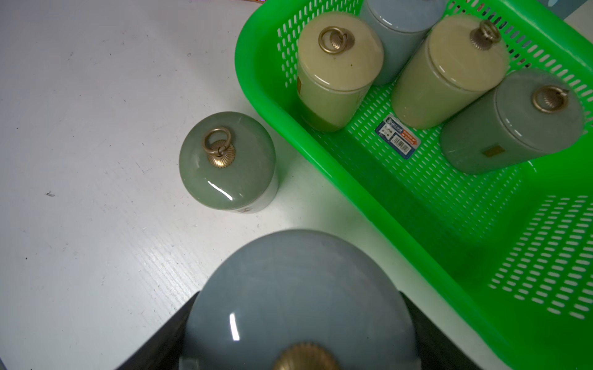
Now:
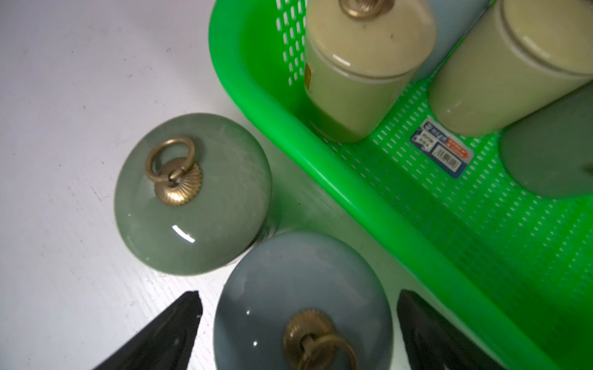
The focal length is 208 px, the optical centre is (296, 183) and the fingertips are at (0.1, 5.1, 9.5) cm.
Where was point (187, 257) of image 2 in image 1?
[227, 198]
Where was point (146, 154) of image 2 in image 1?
[200, 137]
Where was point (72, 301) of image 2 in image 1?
[130, 243]
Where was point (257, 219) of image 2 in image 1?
[267, 177]
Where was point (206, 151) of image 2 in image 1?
[236, 136]
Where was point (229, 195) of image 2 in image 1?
[251, 162]
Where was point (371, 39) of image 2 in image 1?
[338, 67]
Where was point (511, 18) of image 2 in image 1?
[432, 52]
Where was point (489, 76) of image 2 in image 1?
[423, 88]
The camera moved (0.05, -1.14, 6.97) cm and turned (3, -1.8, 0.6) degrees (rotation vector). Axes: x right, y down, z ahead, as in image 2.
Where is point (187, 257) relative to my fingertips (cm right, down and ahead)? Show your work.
Same point in image 1: (227, 198)
Lens distortion: small
Corrected for the turn = (227, 198) rotated by (-3, 1.8, -0.6) degrees = (234, 209)
Parallax in y = 209 - 257 = -48 px
Pixels from centre = 209 - 183 = 26 px
Depth = (focal length × move down - pixels from centre × move ahead) / parallax = (208 × (-1.14) - 26 × 6.97) / (-48) = (-237.12 - 181.22) / (-48) = -418.34 / (-48) = 8.7 cm
Right of the camera ≈ -4.6 cm
Down from the camera ≈ 2.9 cm
Offset = (right, down, depth) - fingertips = (-4.6, 2.9, 8.7) - (0.1, 5.1, 9.5) = (-4.7, -2.2, -0.8) cm
Between the fingers? no
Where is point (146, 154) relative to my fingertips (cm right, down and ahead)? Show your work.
Same point in image 1: (200, 137)
Lens distortion: small
Corrected for the turn = (200, 137) rotated by (-3, 1.8, -0.6) degrees = (208, 150)
Parallax in x = 208 - 146 = 62 px
Pixels from centre = 208 - 296 = -88 px
Depth = (focal length × move right - pixels from centre × move ahead) / parallax = (208 × 0.05 - (-88) × 6.97) / 62 = (10.4 - (-613.36)) / 62 = 623.76 / 62 = 10.1 cm
Right of the camera = (x - centre x) × depth / focal length = (146 - 296) × 10.1 / 208 = -7.3 cm
Down from the camera = (y - centre y) × depth / focal length = (154 - 183) × 10.1 / 208 = -1.4 cm
Offset = (right, down, depth) - fingertips = (-7.3, -1.4, 10.1) - (0.1, 5.1, 9.5) = (-7.4, -6.5, 0.6) cm
Between the fingers? no
